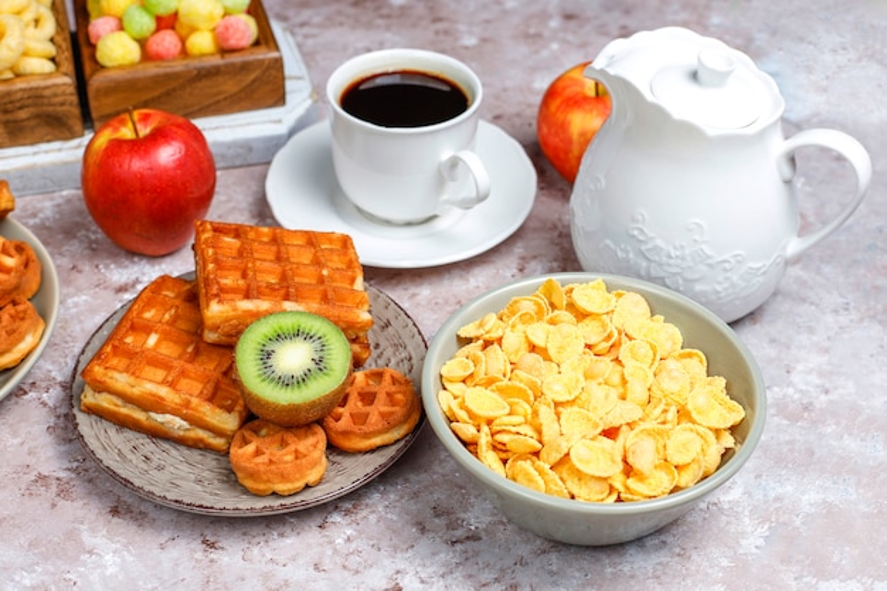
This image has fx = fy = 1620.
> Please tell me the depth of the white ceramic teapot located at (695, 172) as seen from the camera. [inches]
around 31.9 inches
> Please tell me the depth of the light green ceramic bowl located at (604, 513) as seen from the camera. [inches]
around 28.0 inches
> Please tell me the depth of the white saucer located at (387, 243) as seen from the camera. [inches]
around 36.3 inches
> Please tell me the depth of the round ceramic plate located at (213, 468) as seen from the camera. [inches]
around 30.7 inches
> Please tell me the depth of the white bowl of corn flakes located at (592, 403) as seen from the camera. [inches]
around 29.9 inches
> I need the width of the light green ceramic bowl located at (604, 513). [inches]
around 5.9 inches
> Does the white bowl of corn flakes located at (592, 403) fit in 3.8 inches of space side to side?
no
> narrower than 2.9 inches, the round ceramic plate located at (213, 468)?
no
